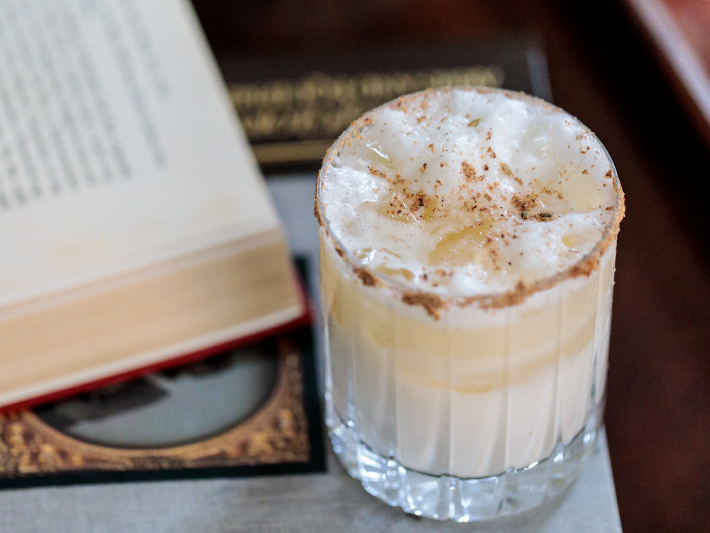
### Find the distance between the sugar-coated rim at (481, 299) and the camera. A rough figure will do.
0.30 m

### How much more distant than the point at (434, 197) is the point at (621, 394)? A rough figure will do.
0.06 m

### From the viewpoint of this shot, is the point at (564, 308) under 0.2 m away?
nope

### Please compute the straight-line distance between the sugar-coated rim at (481, 299) and the point at (434, 197). A rough figure will do.
0.04 m

